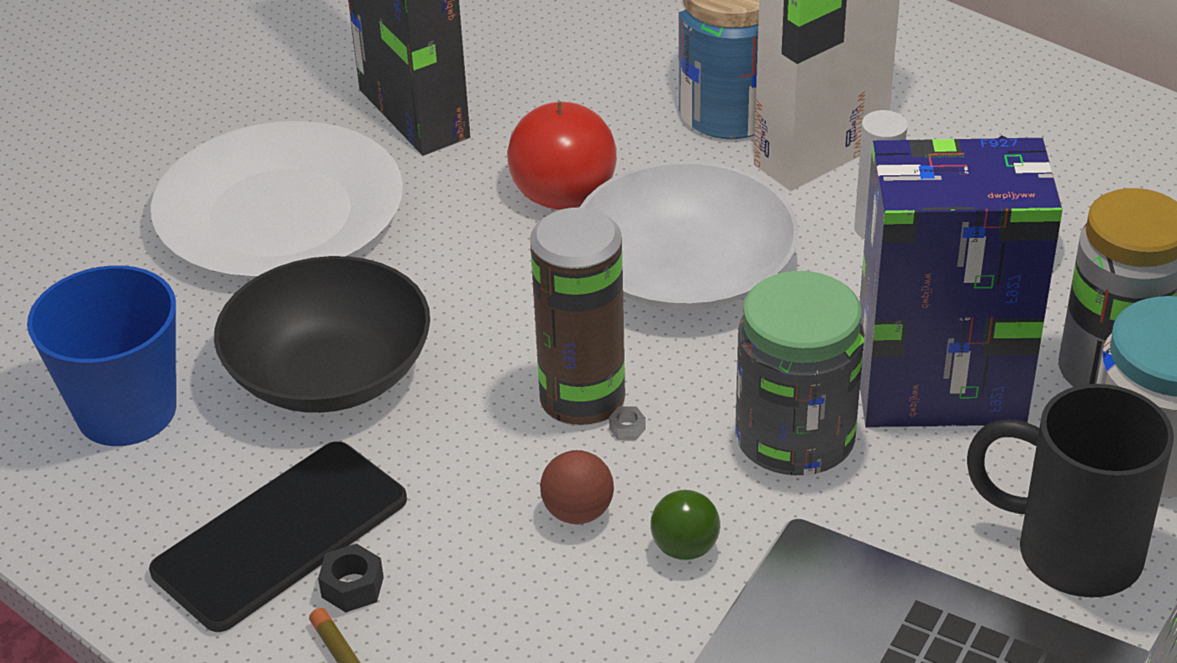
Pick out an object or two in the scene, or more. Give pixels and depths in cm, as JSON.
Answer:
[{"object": "nut", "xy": [346, 566], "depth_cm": 113.2}, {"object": "bowl", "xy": [323, 332], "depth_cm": 128.6}]

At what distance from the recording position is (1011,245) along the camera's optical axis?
43.99 inches

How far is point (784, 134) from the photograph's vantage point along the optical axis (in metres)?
1.36

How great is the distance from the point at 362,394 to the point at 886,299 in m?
0.32

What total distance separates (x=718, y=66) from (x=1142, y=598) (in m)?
0.49

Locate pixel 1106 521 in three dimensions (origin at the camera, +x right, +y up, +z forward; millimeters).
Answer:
(277, -101, 1068)

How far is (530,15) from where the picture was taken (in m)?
1.56

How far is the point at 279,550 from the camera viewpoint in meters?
1.14

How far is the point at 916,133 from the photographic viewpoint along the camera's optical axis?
4.710 ft

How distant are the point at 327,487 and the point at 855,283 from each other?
377 mm

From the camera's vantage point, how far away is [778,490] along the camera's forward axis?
3.863 ft

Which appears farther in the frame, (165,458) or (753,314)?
(165,458)

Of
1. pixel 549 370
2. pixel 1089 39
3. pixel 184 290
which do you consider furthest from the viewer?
pixel 1089 39

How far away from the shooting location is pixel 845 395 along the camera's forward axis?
1.15 m

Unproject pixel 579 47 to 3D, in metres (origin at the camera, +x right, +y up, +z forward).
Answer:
(-0.007, 0.217, 1.530)

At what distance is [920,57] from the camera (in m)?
1.51

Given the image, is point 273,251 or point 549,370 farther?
point 273,251

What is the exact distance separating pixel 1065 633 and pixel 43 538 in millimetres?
583
